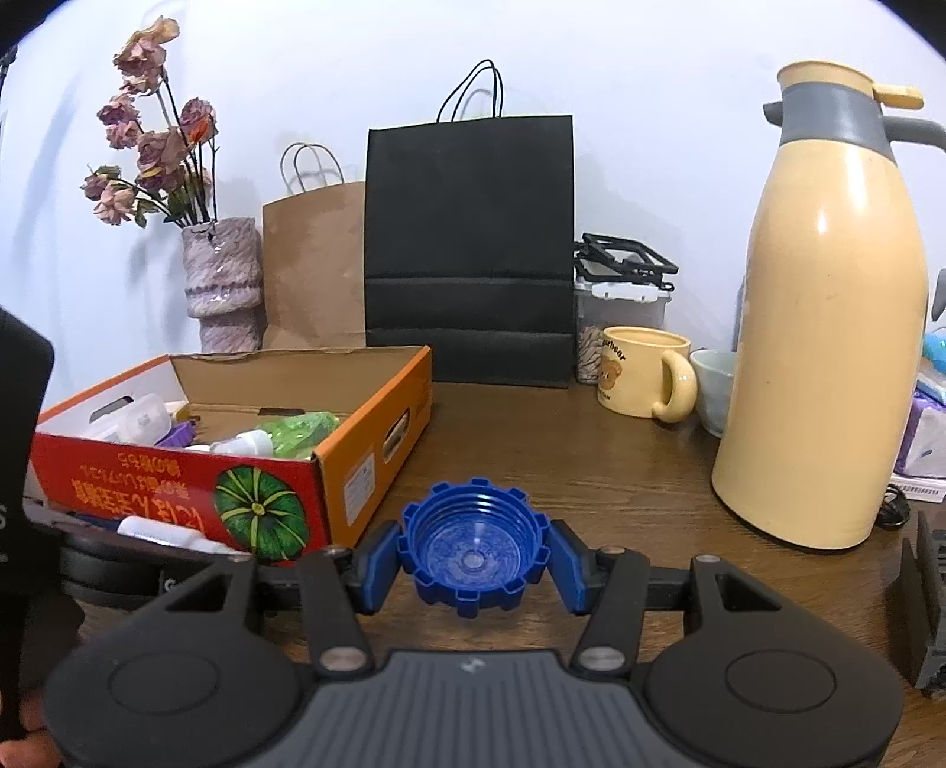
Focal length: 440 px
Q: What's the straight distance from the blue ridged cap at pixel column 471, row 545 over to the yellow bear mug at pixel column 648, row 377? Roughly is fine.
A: About 32 cm
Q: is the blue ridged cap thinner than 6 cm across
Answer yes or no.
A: Yes
